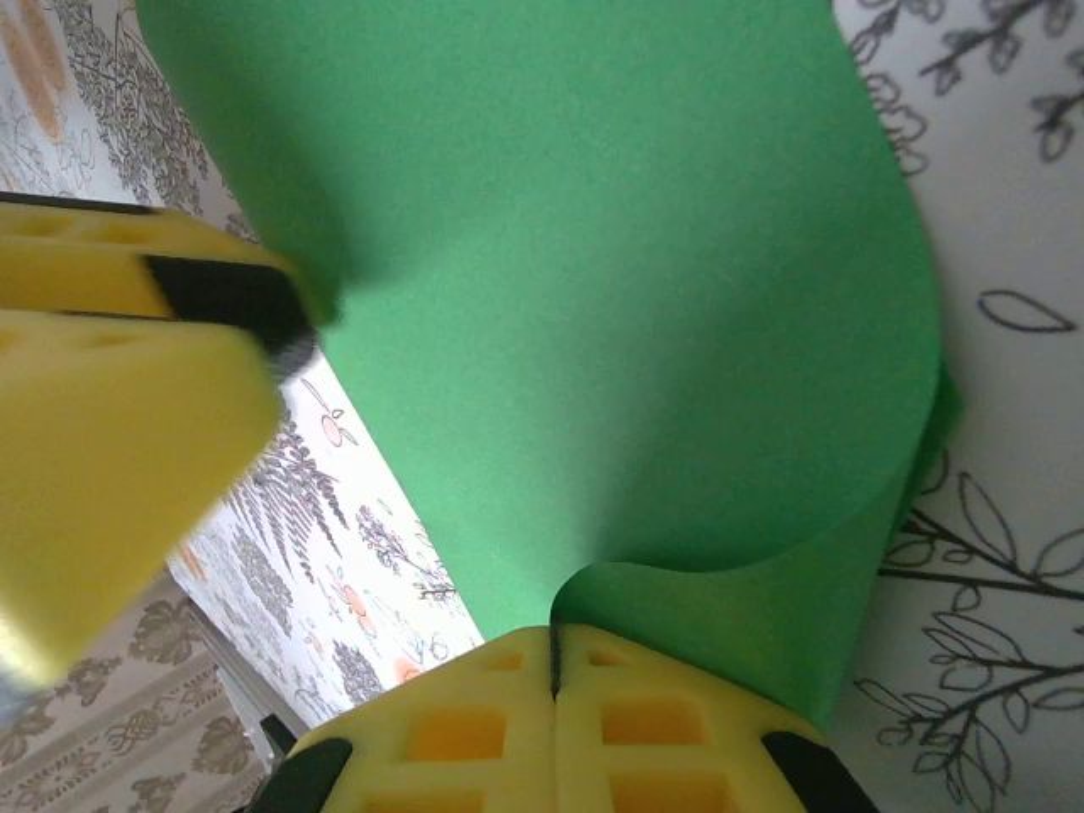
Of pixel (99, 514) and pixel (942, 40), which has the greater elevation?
Pixel (99, 514)

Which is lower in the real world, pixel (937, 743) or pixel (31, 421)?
Pixel (937, 743)

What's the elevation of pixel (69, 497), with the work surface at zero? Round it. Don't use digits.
Five centimetres

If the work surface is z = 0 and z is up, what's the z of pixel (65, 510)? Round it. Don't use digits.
Five centimetres

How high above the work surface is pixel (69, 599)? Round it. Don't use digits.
Five centimetres

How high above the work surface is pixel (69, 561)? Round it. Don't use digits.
Five centimetres

